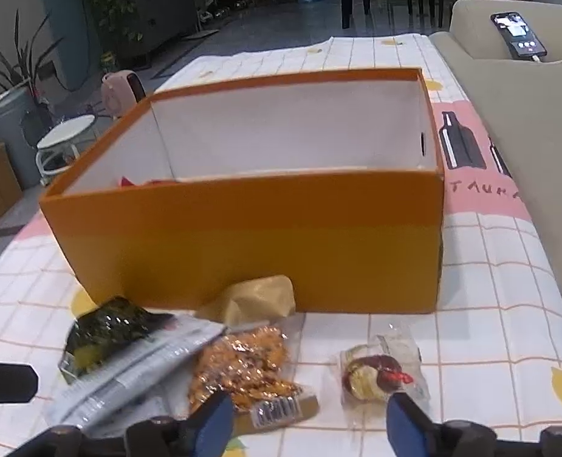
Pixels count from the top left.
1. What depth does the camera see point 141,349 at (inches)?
11.8 inches
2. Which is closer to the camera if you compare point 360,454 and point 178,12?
point 360,454
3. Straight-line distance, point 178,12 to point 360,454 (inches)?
148.6 inches
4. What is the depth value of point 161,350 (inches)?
11.5 inches
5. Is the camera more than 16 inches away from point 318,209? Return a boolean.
false
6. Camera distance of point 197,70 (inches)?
38.9 inches
